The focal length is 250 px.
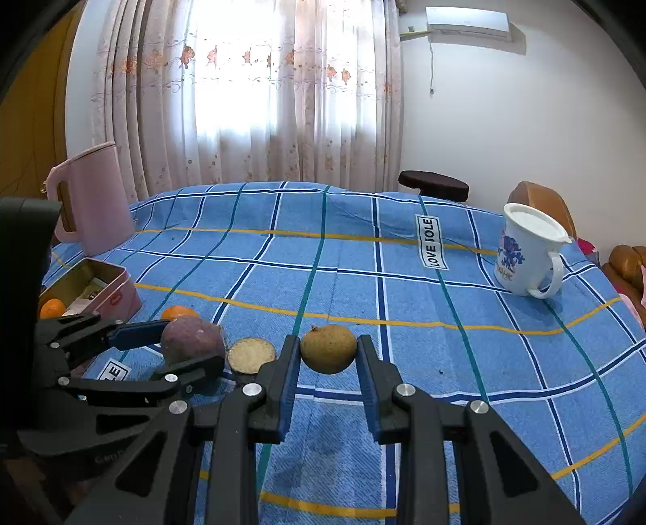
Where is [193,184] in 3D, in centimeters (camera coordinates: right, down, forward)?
(-60.9, -43.0, 96.3)

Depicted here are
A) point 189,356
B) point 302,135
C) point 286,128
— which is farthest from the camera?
point 302,135

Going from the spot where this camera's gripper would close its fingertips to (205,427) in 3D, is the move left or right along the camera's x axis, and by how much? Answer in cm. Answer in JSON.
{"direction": "left", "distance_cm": 3.9}

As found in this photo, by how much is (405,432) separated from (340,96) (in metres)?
1.888

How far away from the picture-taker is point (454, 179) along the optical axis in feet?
6.056

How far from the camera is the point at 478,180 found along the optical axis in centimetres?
183.2

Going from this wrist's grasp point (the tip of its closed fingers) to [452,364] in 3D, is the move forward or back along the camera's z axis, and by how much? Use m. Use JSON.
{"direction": "forward", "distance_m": 0.042}

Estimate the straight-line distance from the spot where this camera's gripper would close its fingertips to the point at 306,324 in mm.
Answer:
88

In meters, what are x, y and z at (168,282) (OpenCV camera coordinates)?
(-0.194, 0.006, 0.261)

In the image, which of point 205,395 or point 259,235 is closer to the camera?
point 205,395

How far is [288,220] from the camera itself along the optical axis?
1.195 ft

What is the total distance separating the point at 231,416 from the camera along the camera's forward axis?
0.063 meters

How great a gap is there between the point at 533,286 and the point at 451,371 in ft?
0.612

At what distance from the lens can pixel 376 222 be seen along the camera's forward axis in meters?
0.341

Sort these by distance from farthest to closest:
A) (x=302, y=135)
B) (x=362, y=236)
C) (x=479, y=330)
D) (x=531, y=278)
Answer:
(x=302, y=135)
(x=362, y=236)
(x=531, y=278)
(x=479, y=330)

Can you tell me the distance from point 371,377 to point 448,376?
113 millimetres

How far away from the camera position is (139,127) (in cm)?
66.5

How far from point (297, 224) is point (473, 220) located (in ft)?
0.890

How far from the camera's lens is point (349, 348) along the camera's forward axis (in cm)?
11.0

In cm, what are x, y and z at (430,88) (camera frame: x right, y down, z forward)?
(98.3, -178.8, 167.0)

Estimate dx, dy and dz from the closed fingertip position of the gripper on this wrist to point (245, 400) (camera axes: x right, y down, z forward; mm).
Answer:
(-27, 4, -58)

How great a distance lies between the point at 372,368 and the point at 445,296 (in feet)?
0.638

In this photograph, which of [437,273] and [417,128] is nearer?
[437,273]

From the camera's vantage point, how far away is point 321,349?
10.8 cm

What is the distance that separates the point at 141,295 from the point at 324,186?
316 mm

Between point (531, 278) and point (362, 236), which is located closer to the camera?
point (531, 278)

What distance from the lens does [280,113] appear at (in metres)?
1.153
